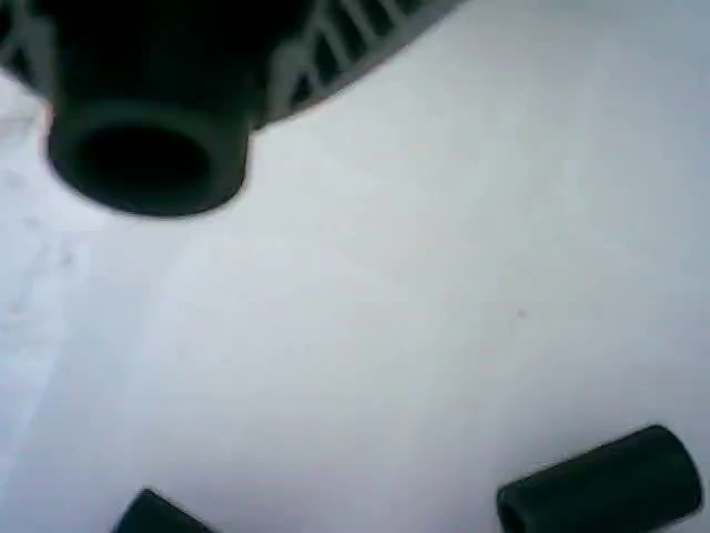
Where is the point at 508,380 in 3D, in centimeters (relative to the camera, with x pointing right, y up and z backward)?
(7.5, -5.7, -23.7)

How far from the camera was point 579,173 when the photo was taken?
0.230 meters

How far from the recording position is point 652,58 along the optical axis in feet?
0.727

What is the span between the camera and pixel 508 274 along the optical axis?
0.771ft

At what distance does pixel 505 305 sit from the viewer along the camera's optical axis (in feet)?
0.774

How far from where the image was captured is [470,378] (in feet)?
0.779

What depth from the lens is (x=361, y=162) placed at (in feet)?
0.751

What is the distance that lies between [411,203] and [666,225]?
0.116m

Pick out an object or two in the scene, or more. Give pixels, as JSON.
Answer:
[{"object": "loose sleeve", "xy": [605, 483]}, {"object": "held sleeve", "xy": [144, 156]}]

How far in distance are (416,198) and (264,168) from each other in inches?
2.78

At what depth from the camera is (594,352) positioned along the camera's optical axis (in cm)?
23.4

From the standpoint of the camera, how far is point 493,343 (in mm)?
237

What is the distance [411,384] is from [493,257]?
0.071 metres

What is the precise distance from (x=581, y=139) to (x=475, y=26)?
69 millimetres

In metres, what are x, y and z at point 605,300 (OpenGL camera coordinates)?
(0.118, -0.019, -0.233)
